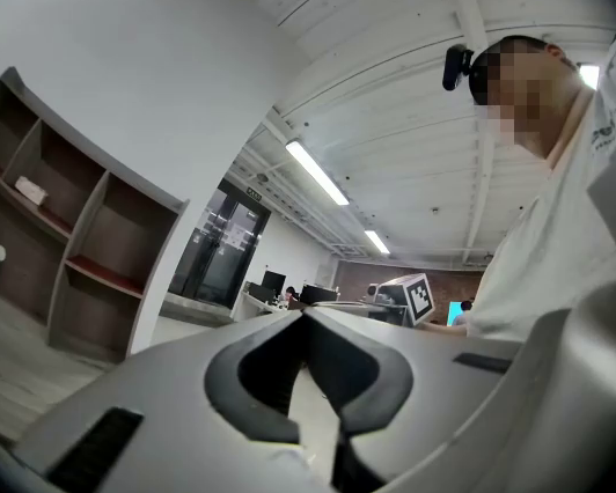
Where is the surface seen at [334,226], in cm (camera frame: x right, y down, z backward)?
(57.5, -43.9, -380.9)

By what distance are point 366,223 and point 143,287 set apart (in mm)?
3455

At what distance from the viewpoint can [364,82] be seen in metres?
1.04

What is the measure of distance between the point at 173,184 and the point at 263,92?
0.70 metres

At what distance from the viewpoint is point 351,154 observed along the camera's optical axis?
1893 millimetres

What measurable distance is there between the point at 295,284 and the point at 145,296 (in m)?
4.16

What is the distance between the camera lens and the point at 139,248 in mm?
429

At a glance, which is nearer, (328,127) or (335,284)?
(328,127)

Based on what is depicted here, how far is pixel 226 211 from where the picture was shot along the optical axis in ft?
10.07

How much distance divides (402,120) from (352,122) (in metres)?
0.48

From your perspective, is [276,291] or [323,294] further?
[276,291]

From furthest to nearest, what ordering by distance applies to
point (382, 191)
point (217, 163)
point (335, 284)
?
point (335, 284) > point (382, 191) > point (217, 163)

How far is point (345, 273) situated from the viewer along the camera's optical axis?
5223mm

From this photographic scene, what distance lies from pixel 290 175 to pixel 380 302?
269.0cm

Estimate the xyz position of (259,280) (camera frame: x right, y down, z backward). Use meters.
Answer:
(-1.026, 0.756, -3.698)

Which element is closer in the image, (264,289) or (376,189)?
(376,189)

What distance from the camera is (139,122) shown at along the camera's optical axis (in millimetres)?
353

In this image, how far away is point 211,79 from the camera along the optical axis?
49.9 centimetres

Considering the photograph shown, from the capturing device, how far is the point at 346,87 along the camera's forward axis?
1122mm

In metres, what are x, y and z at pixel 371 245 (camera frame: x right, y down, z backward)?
(1.605, 0.004, -4.385)

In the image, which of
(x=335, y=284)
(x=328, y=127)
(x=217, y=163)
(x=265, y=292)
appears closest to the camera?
(x=217, y=163)

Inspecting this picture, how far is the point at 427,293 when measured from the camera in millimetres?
258

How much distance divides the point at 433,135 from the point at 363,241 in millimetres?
3126
